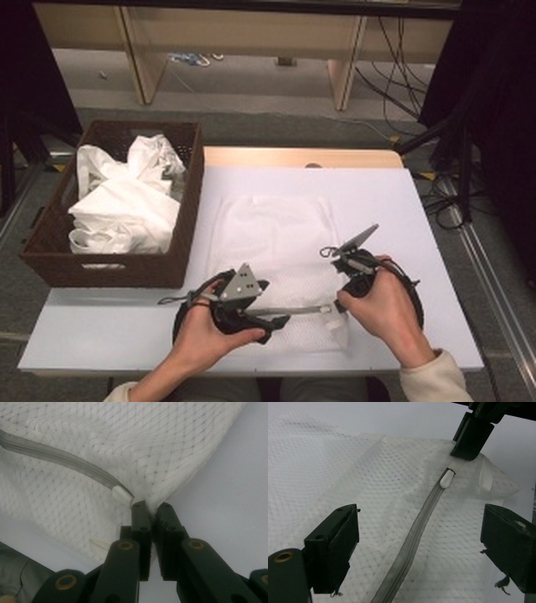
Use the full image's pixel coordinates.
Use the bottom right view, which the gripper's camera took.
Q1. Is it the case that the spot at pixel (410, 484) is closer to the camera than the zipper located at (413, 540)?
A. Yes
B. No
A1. B

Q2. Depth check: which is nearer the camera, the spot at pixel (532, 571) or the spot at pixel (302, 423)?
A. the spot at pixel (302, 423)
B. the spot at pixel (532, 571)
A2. B

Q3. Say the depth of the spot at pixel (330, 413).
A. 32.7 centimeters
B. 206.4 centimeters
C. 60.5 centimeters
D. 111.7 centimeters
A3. A

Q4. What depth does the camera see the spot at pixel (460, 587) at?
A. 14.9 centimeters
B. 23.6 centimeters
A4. A

